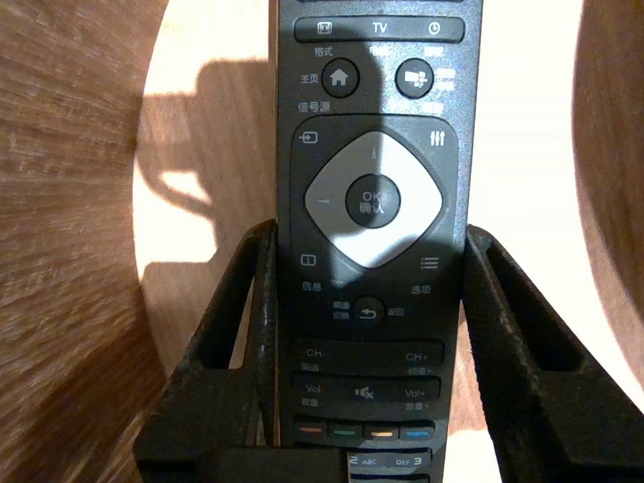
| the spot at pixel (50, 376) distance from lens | 10.4 cm |
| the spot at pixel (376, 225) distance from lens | 8.9 cm |
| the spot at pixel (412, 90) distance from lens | 8.4 cm |
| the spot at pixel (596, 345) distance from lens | 15.8 cm |
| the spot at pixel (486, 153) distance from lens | 15.0 cm |
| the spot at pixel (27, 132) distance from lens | 9.7 cm |
